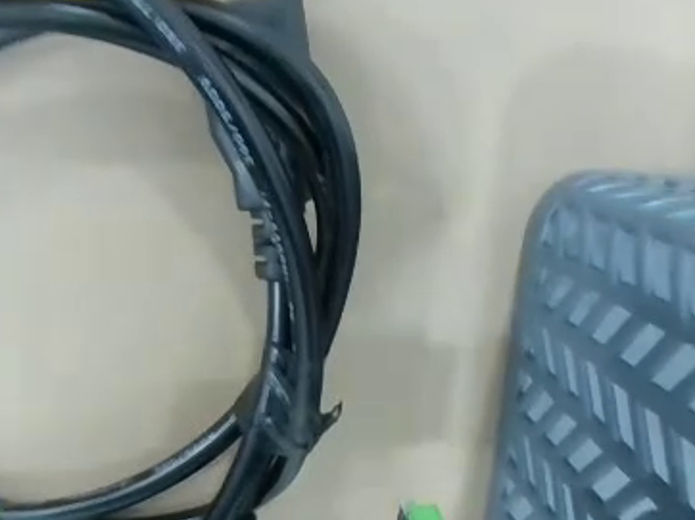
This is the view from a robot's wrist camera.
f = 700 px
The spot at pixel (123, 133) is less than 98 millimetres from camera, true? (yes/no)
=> no
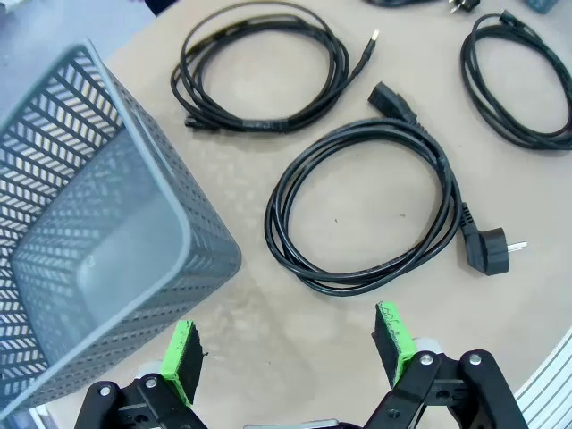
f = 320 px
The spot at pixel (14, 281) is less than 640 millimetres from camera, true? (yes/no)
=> yes
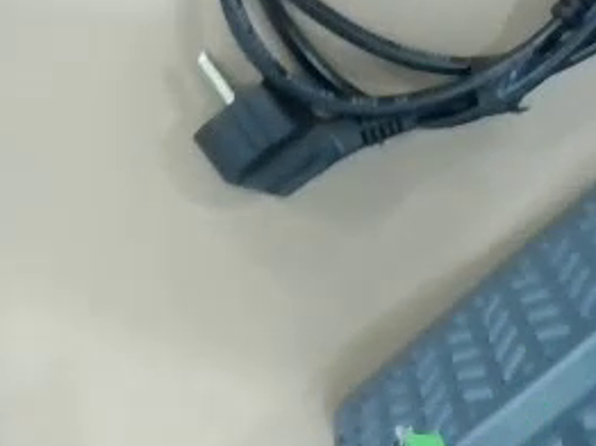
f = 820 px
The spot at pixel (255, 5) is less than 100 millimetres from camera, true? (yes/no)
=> no
